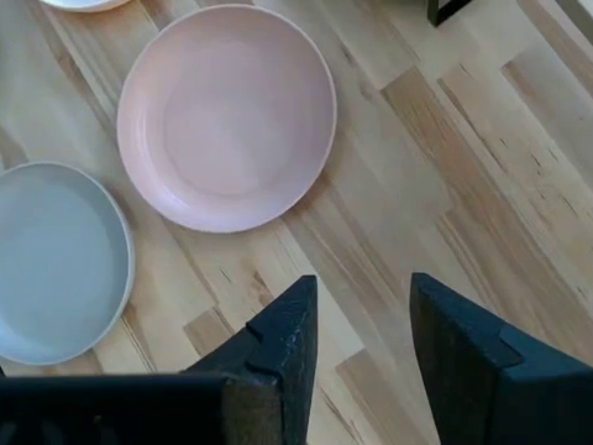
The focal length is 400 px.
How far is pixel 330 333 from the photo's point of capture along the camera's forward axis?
1.129 ft

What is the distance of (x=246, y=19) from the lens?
0.356m

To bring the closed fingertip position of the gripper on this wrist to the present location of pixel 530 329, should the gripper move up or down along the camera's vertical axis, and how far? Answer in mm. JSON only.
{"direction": "down", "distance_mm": 68}

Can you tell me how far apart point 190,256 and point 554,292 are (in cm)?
31.2

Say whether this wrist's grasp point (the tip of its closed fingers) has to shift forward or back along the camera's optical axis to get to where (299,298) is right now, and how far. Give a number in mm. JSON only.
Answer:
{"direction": "back", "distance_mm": 20}

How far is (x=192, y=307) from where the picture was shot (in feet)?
1.223

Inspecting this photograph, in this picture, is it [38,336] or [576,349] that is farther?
[38,336]

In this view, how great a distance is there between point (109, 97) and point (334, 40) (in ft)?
0.734

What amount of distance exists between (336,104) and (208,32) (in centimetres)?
14.3

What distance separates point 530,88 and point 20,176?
1.556 feet

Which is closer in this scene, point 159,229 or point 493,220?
point 493,220

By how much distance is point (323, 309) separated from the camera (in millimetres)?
346

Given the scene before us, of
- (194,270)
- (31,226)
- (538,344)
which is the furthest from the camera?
(31,226)

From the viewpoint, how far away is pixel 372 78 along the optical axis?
0.346 metres

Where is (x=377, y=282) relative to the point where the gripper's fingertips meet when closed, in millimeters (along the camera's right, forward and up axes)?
(50, 229, -32)

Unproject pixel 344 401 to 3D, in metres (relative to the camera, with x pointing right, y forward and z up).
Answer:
(0.041, 0.339, -0.152)

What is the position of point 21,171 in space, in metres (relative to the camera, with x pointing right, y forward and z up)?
(-0.264, 0.403, 0.049)

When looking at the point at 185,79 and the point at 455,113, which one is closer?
the point at 455,113

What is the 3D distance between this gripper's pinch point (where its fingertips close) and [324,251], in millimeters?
241

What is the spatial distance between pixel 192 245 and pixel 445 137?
0.244 m

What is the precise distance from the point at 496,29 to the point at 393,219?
0.183 metres

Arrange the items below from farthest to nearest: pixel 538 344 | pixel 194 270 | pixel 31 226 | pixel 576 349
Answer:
pixel 31 226
pixel 194 270
pixel 576 349
pixel 538 344

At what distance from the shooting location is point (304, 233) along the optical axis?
1.158ft

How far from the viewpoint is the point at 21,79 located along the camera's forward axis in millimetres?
424

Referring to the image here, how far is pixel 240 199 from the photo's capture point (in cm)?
36.8

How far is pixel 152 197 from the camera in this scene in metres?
0.362

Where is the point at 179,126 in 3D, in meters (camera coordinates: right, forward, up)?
(-0.108, 0.384, 0.090)
